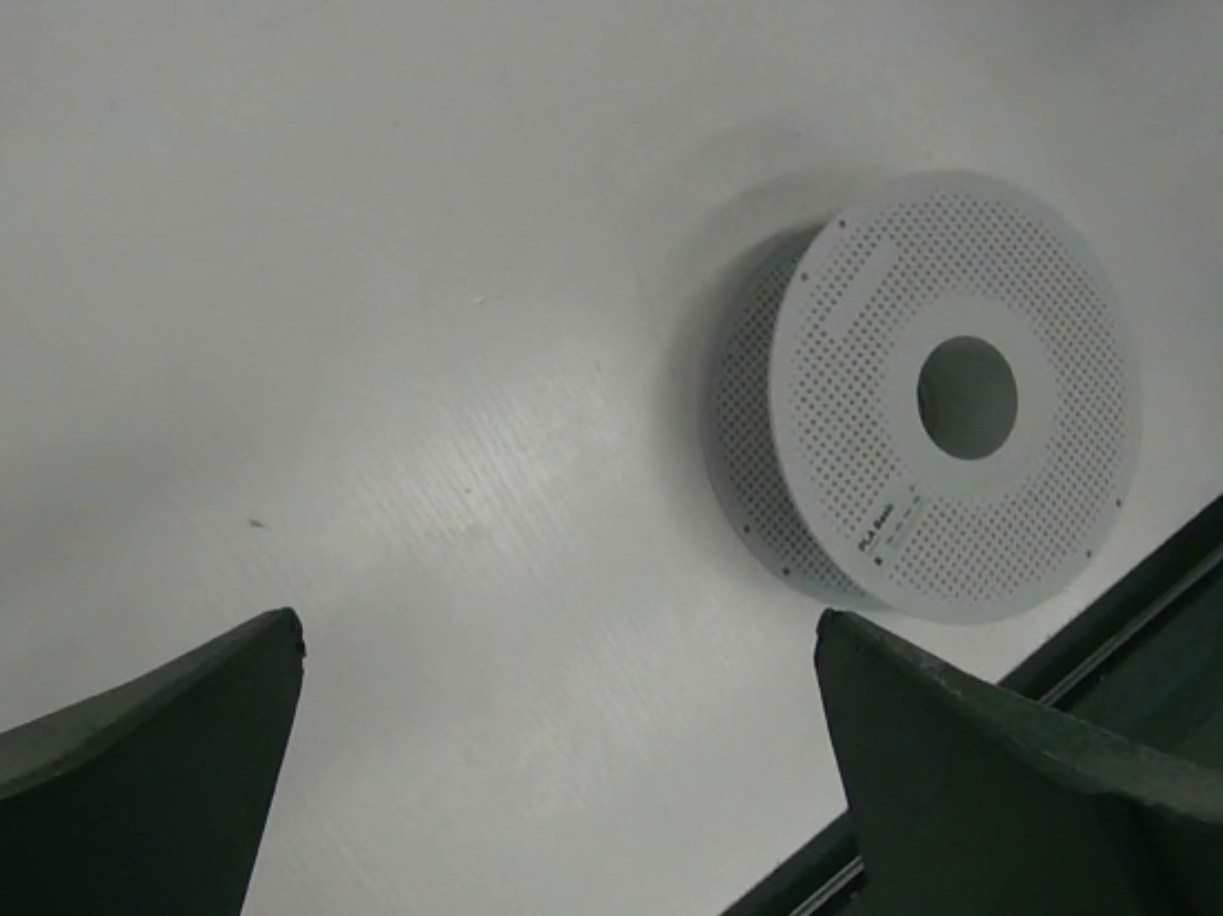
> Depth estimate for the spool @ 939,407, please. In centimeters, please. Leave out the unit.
41.4
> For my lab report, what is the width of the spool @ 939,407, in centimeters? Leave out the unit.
20.2
